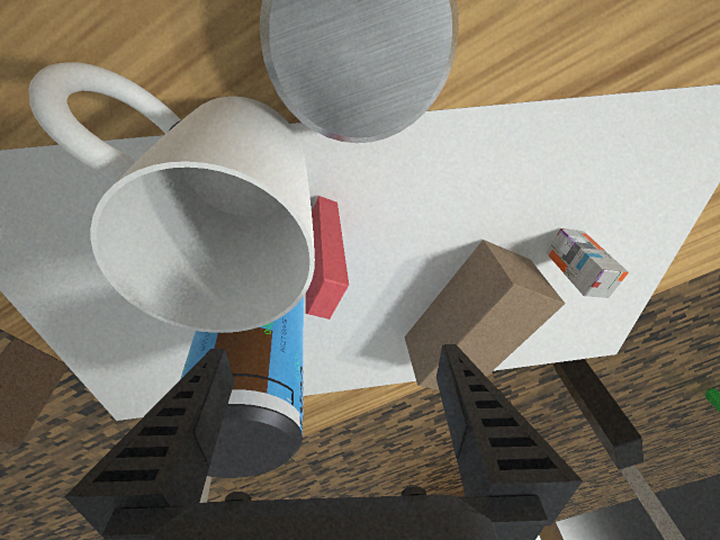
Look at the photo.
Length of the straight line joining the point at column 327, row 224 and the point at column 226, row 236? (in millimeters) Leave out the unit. 59
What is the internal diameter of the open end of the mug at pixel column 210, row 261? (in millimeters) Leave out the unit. 74
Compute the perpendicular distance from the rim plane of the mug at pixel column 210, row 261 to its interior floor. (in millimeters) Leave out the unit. 92
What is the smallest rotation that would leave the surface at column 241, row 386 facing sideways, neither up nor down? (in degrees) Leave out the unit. 0
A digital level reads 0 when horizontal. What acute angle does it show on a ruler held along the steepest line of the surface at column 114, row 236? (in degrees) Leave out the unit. 89
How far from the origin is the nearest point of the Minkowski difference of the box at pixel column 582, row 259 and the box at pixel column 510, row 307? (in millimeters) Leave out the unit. 12
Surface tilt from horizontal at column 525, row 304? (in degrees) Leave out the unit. 0
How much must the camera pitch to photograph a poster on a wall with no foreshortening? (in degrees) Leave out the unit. 51
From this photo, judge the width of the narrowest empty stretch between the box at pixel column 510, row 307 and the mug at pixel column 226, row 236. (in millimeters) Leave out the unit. 134
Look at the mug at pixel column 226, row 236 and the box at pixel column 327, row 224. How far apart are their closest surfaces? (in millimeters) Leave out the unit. 9
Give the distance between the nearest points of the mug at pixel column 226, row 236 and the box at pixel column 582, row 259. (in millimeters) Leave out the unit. 187
